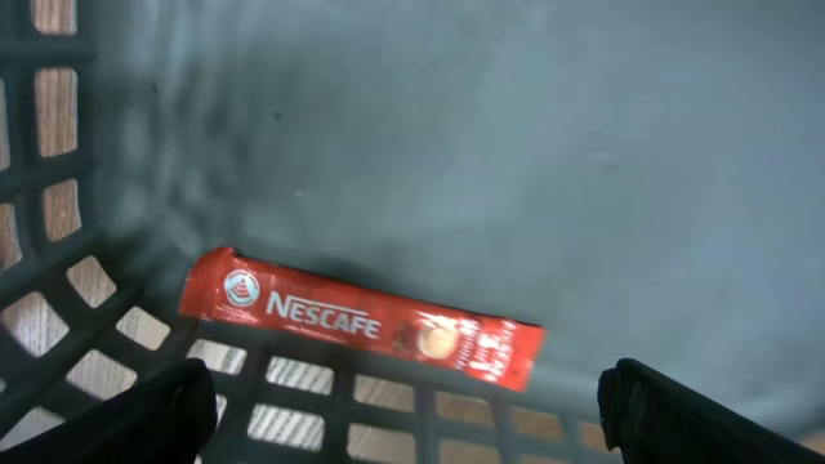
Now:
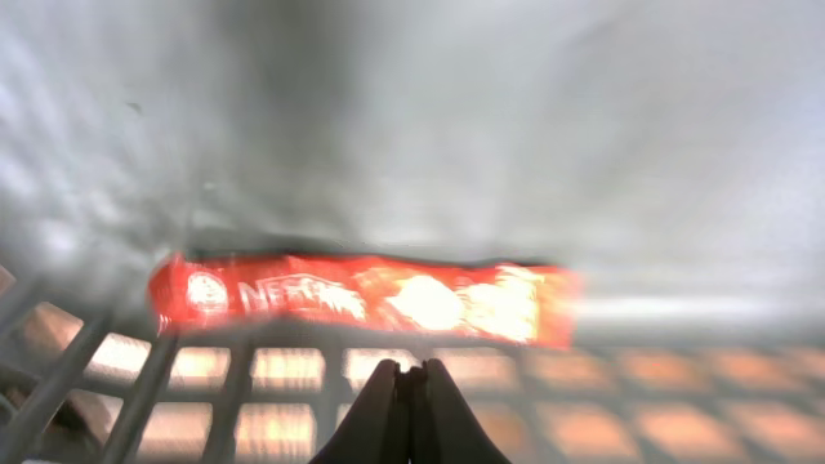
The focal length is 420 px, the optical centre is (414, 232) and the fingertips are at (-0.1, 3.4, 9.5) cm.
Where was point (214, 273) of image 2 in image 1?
[255, 276]
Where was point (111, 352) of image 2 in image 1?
[135, 326]
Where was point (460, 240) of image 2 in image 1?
[469, 294]
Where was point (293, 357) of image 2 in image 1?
[307, 372]
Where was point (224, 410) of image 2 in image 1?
[237, 406]
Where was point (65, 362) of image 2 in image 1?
[92, 322]
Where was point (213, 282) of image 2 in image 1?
[250, 284]
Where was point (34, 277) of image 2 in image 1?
[95, 232]
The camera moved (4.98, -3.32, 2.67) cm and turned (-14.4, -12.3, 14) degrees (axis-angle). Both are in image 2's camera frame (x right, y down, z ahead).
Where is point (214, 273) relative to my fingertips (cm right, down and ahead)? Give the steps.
In image 1: (255, 276)
Lens distortion: small
Corrected for the turn = (255, 276) rotated by (14.4, 12.3, -14) degrees = (353, 196)
Parallax in x = 353 - 214 = 139 px
Pixels from centre = 353 - 414 = -61 px
Depth = (focal length * move right - pixels from centre * move ahead) / parallax = (420 * 4.98 - (-61) * 2.67) / 139 = (2091.6 - (-162.87)) / 139 = 2254.47 / 139 = 16.2 cm
Right of the camera = (x - centre x) * depth / focal length = (214 - 414) * 16.2 / 420 = -7.7 cm
Down from the camera = (y - centre y) * depth / focal length = (273 - 232) * 16.2 / 420 = 1.6 cm
From the fingertips = (right, down, depth) - fingertips = (-7.7, 1.6, 16.2) - (-0.1, 3.4, 9.5) = (-7.6, -1.8, 6.7) cm
Is that point where the fingertips would close? no
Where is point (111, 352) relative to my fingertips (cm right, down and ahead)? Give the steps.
In image 1: (135, 326)
Lens distortion: small
Corrected for the turn = (135, 326) rotated by (14.4, 12.3, -14) degrees = (271, 261)
Parallax in x = 271 - 111 = 160 px
Pixels from centre = 271 - 414 = -143 px
Depth = (focal length * move right - pixels from centre * move ahead) / parallax = (420 * 4.98 - (-143) * 2.67) / 160 = (2091.6 - (-381.81)) / 160 = 2473.41 / 160 = 15.5 cm
Right of the camera: about -11.4 cm
Down from the camera: about 4.5 cm
From the fingertips = (right, down, depth) - fingertips = (-11.4, 4.5, 15.5) - (-0.1, 3.4, 9.5) = (-11.3, 1.1, 6.0) cm
Is that point where the fingertips would close? no
